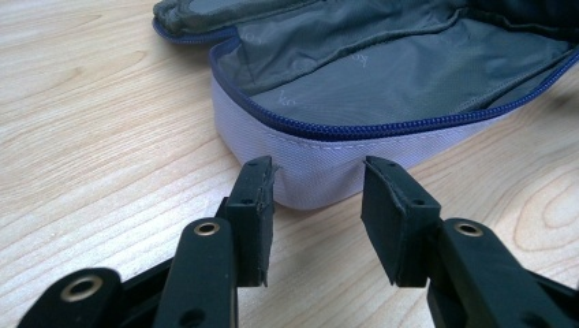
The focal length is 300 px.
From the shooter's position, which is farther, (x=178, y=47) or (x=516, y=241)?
(x=178, y=47)

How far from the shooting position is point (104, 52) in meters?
0.205

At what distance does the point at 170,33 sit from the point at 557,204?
0.763 ft

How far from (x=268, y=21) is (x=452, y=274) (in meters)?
0.170

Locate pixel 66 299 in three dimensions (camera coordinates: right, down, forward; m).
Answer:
(-0.040, 0.024, 0.053)

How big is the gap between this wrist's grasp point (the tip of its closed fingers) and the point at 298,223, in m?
0.033

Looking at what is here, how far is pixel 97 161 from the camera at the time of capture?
0.505ft

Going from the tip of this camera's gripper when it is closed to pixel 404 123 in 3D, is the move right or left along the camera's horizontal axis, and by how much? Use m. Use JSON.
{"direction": "right", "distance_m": 0.022}

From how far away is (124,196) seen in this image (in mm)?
143

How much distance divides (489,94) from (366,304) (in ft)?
0.455

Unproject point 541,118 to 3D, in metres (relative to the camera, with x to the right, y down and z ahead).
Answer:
(0.156, -0.029, 0.182)

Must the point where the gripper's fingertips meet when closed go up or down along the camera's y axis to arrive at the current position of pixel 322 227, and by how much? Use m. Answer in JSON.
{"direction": "down", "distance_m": 0.022}

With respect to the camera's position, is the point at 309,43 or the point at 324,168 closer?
the point at 324,168

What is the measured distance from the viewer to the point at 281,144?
0.085 meters

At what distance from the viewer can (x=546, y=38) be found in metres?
0.189

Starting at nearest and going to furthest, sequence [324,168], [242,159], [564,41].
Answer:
[324,168] < [242,159] < [564,41]

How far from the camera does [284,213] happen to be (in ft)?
0.463

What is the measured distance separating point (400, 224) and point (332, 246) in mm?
65

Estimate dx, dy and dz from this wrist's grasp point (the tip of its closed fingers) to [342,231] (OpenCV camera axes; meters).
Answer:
(0.015, 0.024, 0.024)

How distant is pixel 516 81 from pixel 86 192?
0.780 ft

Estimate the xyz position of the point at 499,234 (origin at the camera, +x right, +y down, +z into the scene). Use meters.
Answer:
(0.098, 0.033, 0.138)

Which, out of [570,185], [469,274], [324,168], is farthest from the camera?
[570,185]

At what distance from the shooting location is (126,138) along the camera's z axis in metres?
0.163

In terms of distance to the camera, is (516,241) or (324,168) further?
(516,241)

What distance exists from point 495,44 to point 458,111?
7.7cm

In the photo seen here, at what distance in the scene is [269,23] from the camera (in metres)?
0.180

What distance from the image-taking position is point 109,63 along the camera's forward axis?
0.652 ft
